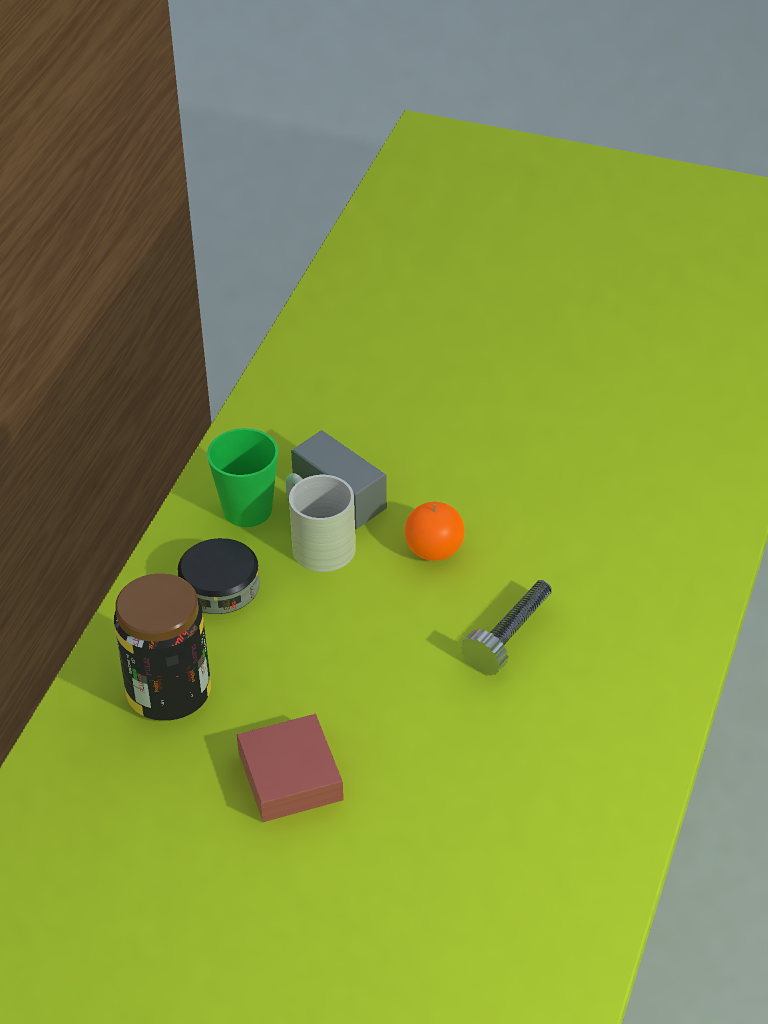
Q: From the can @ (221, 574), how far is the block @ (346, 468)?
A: 0.19 metres.
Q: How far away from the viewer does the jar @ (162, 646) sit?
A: 1.88 metres.
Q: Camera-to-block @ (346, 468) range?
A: 2.14 metres.
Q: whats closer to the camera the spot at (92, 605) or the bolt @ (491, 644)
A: The bolt @ (491, 644).
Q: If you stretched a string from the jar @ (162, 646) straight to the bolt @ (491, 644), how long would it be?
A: 0.33 metres.
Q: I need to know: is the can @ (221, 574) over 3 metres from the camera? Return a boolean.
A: False
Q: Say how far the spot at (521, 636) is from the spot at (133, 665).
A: 0.41 metres.
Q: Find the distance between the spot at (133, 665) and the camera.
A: 1.91 metres.
